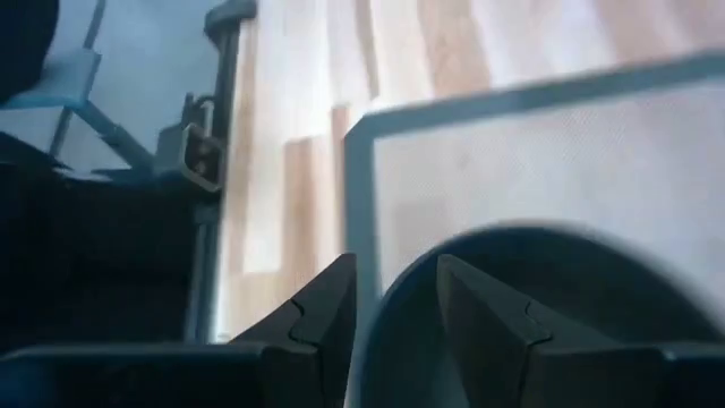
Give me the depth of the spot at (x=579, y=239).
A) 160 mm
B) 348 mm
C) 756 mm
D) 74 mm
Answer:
A
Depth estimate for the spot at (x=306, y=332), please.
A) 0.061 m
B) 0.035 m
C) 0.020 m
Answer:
A
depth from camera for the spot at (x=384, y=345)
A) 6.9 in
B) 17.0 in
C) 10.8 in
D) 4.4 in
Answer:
A
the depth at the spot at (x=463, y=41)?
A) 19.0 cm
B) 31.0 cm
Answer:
B
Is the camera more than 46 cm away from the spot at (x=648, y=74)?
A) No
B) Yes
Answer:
A
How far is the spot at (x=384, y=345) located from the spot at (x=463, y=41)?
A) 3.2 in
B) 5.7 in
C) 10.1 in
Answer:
C
